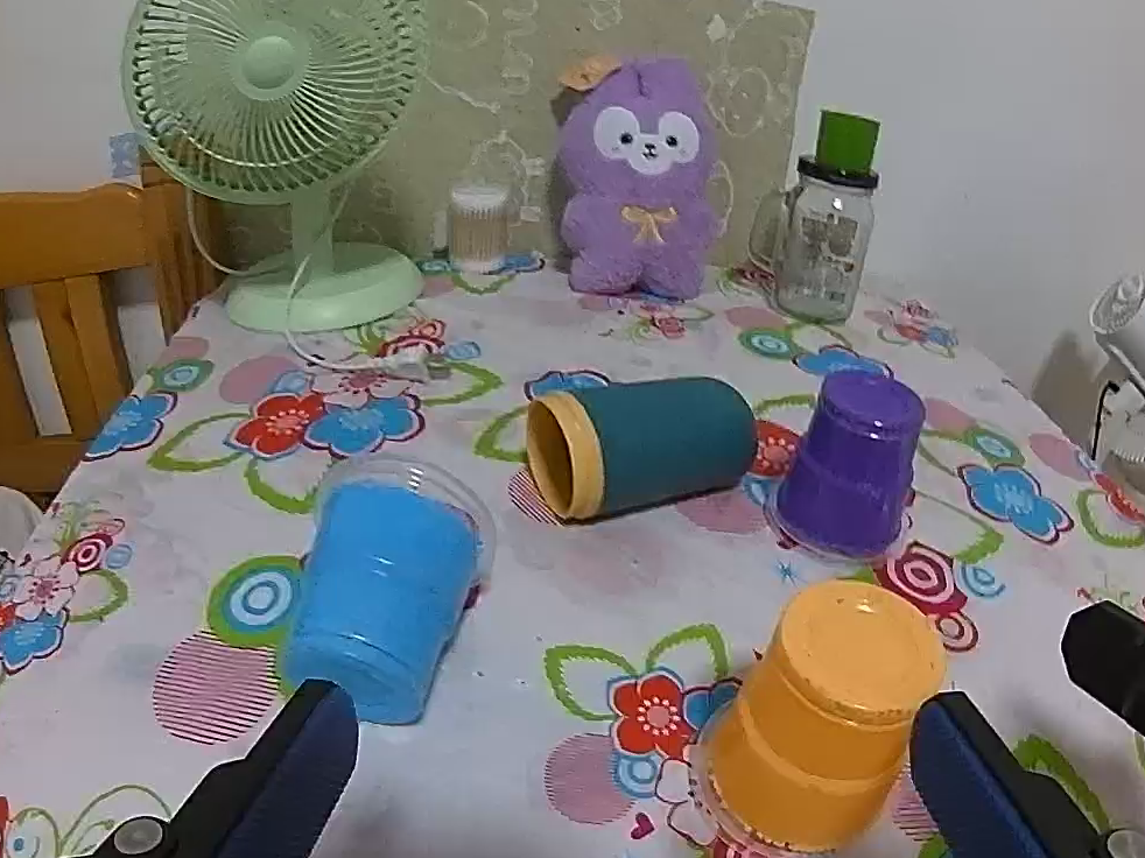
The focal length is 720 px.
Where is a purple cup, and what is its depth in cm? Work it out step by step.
Position in the image: (844, 491)
Endpoints: (826, 550), (880, 374)
Apparent size = √((880 − 826)² + (550 − 374)²) = 184 px
Actual size ≈ 9.1 cm
Depth = focal length × actual size / apparent size = 720 × 9.1 / 184 = 35.6 cm
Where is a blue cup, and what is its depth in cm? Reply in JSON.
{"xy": [404, 539], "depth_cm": 24.5}
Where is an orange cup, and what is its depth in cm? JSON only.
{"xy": [806, 754], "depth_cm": 19.4}
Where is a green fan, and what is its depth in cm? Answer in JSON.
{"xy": [274, 49], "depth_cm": 34.2}
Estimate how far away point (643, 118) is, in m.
0.557
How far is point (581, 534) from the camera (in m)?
0.349
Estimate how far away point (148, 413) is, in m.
0.398
